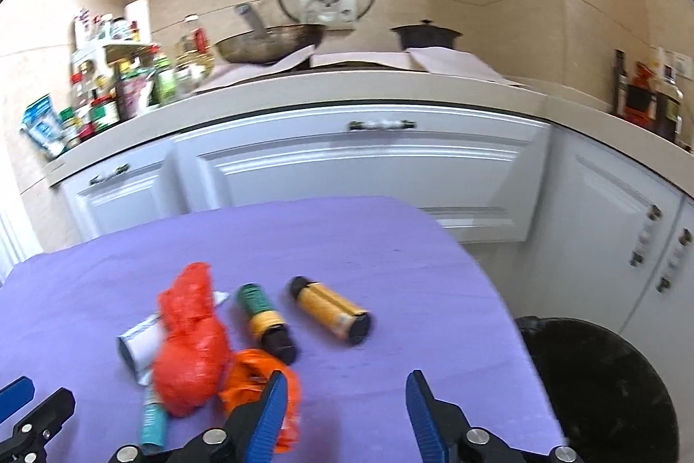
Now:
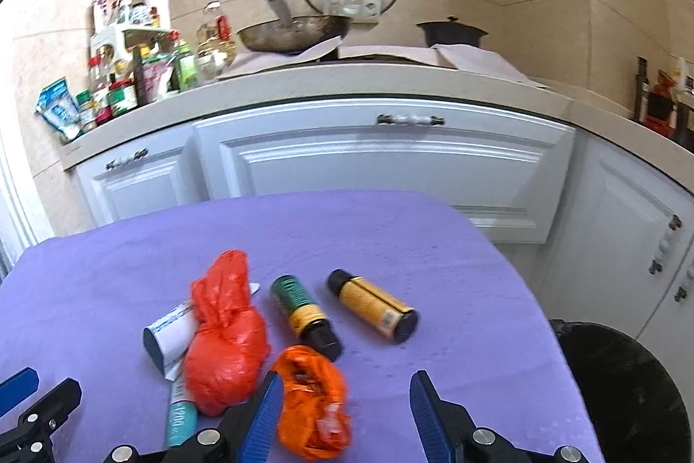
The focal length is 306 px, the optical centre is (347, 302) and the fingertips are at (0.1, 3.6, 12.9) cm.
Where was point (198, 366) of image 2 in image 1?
[165, 370]
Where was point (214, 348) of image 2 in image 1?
[178, 353]
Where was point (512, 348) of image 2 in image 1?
[470, 346]
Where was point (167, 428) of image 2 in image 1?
[140, 429]
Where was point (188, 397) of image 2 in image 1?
[158, 400]
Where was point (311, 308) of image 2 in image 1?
[270, 314]
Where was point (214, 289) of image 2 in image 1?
[178, 299]
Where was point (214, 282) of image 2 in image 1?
[179, 292]
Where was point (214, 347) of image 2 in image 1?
[178, 352]
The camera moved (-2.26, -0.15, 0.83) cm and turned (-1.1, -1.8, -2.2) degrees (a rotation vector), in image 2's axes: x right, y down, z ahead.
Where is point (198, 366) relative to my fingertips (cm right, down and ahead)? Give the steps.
Same point in image 1: (165, 370)
Lens distortion: too large to triangulate
Estimated depth ~ 13.8 cm
Right of the camera ~ -7.5 cm
Down from the camera ~ 3.2 cm
Offset = (right, down, depth) - fingertips = (-7.5, 3.2, 13.8) - (0.1, 3.6, 12.9) = (-7.6, -0.4, 0.9) cm
Between the fingers? no
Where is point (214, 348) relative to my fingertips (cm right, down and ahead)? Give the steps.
Same point in image 1: (178, 353)
Lens distortion: too large to triangulate
Estimated depth ~ 14.4 cm
Right of the camera ~ -6.8 cm
Down from the camera ~ 2.3 cm
Offset = (right, down, depth) - fingertips = (-6.8, 2.3, 14.4) - (0.1, 3.6, 12.9) = (-6.9, -1.3, 1.5) cm
Between the fingers? no
